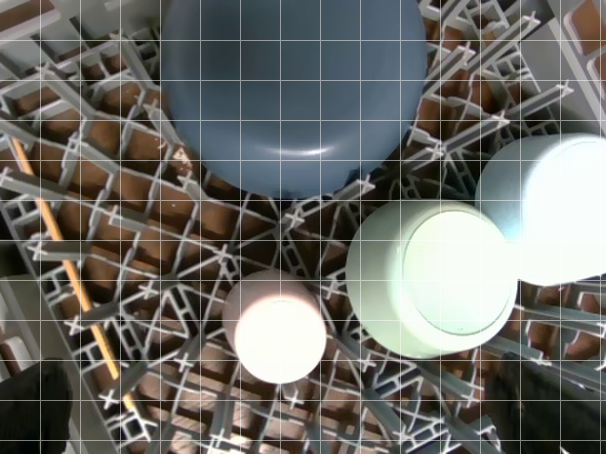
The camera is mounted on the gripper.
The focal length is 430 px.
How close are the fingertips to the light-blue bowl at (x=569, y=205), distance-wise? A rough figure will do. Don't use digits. Twenty-nine centimetres.
